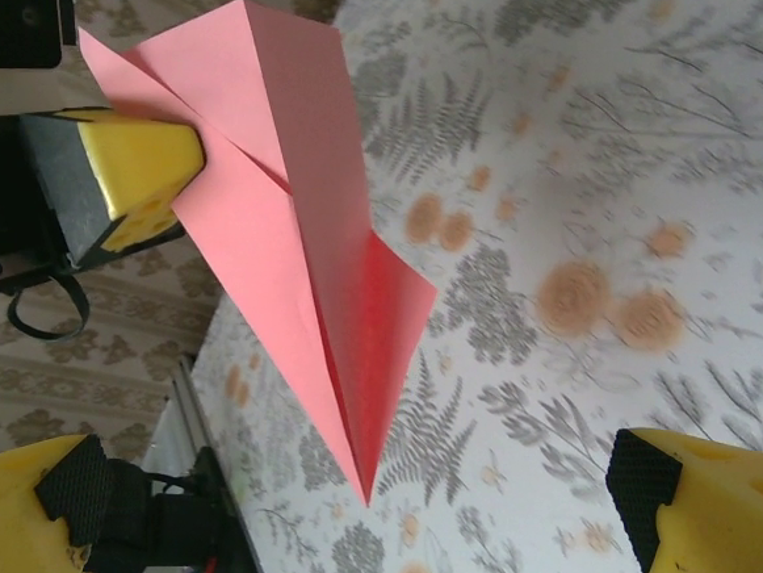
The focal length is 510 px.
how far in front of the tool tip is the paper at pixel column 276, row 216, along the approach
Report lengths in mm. 101mm
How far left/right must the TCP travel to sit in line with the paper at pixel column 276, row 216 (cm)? left 2.8cm
